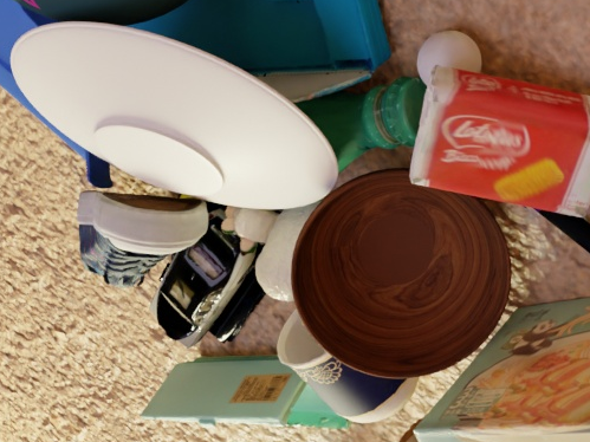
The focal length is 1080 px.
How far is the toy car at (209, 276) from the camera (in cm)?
91.5
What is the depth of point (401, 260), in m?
0.721
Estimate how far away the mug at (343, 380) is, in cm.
83.9
